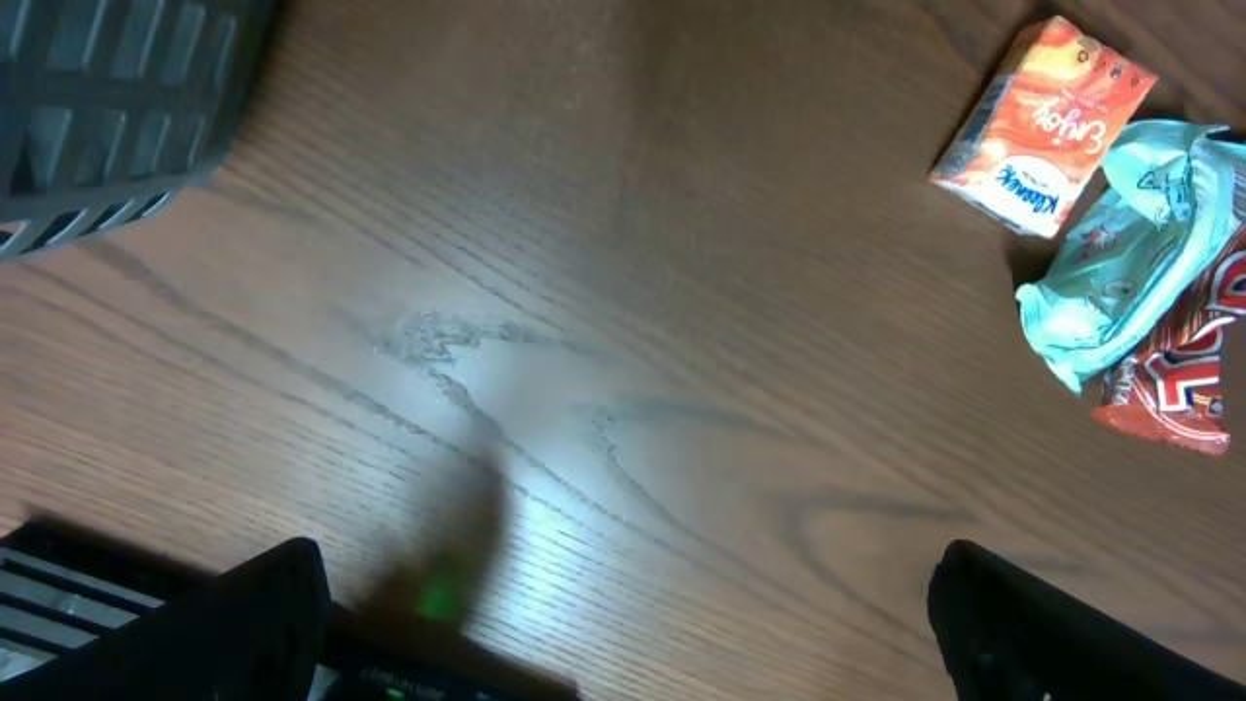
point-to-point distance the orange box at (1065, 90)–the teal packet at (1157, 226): 7.3 cm
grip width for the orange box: 5.4 cm
